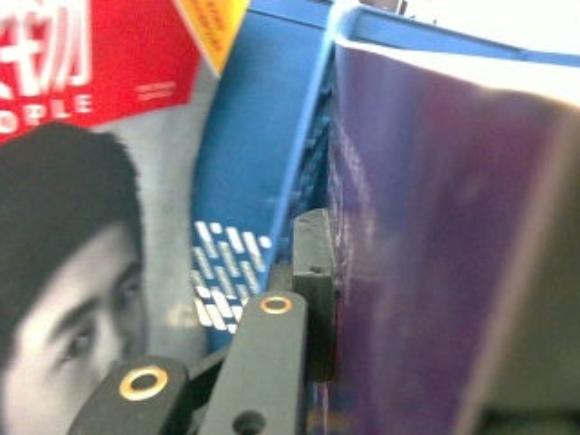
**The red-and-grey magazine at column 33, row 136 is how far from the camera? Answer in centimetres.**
11.9

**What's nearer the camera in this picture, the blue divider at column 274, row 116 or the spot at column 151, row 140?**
spot at column 151, row 140

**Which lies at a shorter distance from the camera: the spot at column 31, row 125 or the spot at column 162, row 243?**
spot at column 31, row 125

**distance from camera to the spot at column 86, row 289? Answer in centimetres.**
15.2

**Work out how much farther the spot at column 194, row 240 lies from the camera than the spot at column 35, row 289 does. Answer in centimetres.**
12.7

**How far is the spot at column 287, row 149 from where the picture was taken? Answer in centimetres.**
21.8

